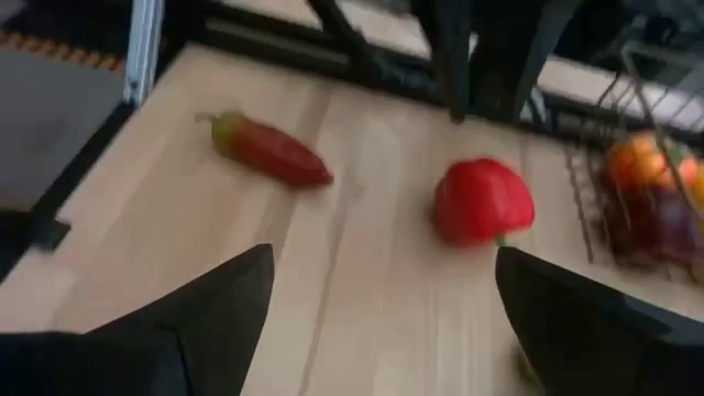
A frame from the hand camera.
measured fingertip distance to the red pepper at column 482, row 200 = 20 cm
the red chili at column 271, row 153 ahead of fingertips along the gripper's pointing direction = 22 cm
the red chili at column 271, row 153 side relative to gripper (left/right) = Left
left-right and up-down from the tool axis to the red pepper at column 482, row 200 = Right 9 cm and down 5 cm
